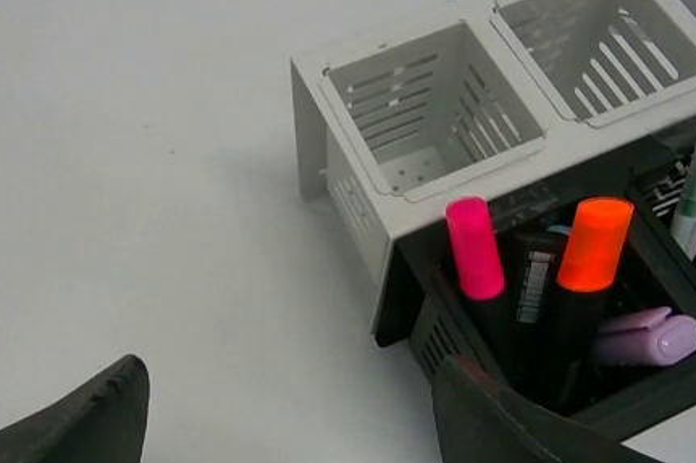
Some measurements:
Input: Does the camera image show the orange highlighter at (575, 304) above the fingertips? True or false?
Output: True.
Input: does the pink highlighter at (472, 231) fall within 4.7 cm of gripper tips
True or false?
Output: false
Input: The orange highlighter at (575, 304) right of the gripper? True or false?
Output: true
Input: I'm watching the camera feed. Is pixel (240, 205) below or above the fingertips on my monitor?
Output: In the shot, pixel (240, 205) is above the fingertips.
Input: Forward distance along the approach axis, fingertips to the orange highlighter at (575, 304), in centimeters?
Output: The fingertips would draw level with the orange highlighter at (575, 304) after a forward move of 7.3 cm.
